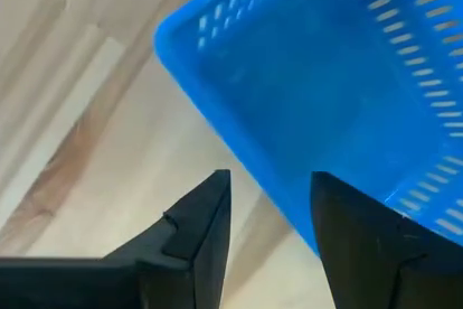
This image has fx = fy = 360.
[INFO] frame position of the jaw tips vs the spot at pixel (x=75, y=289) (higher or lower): Higher.
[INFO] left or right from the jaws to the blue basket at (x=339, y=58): Right.
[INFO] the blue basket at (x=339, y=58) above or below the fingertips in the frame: Above.
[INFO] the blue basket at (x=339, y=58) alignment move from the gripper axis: Right: 0.041 m; up: 0.022 m.
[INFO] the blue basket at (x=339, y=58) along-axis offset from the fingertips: 0.101 m.
